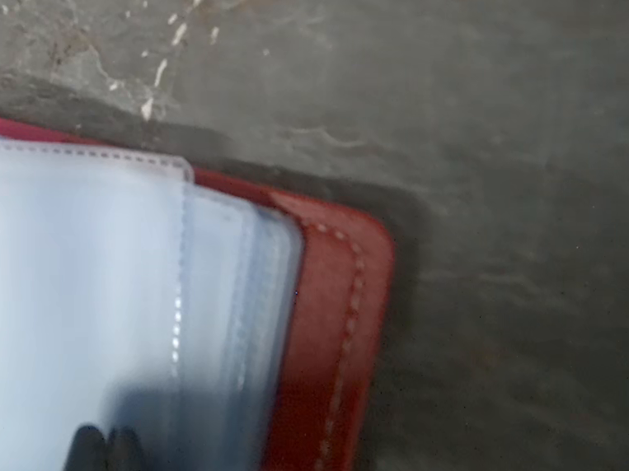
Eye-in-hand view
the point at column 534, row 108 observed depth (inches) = 3
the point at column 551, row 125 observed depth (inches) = 3
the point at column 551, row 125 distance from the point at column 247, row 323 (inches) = 2
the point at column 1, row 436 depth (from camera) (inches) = 4
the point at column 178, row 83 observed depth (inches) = 4
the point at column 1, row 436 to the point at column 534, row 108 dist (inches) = 4
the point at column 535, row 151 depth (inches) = 3
